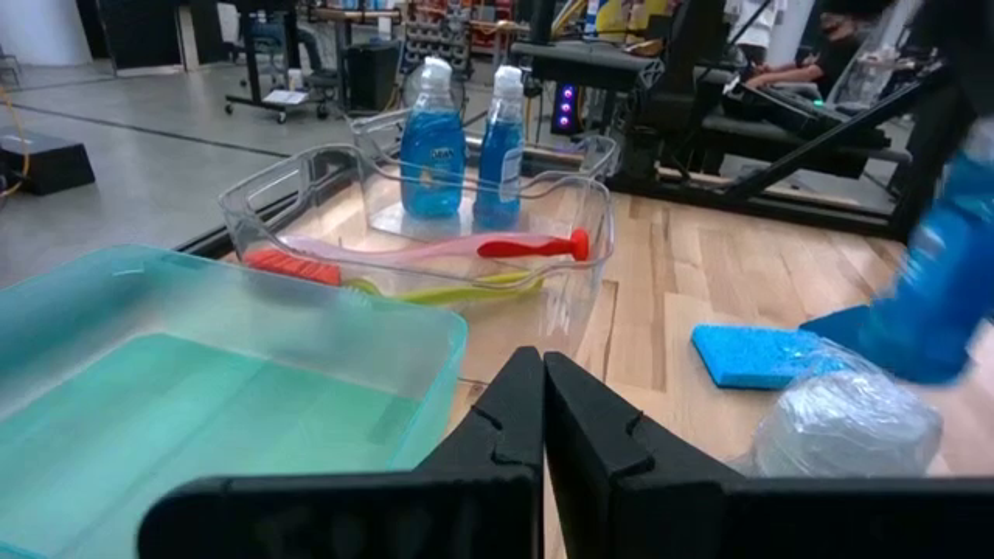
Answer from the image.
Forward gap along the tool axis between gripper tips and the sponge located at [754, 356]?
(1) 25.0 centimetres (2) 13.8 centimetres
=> (1) 25.0 centimetres
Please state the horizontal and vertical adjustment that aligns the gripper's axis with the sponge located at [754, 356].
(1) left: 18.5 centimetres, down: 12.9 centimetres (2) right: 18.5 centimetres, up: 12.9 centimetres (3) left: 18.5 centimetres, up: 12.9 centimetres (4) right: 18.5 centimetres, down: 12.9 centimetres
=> (4) right: 18.5 centimetres, down: 12.9 centimetres
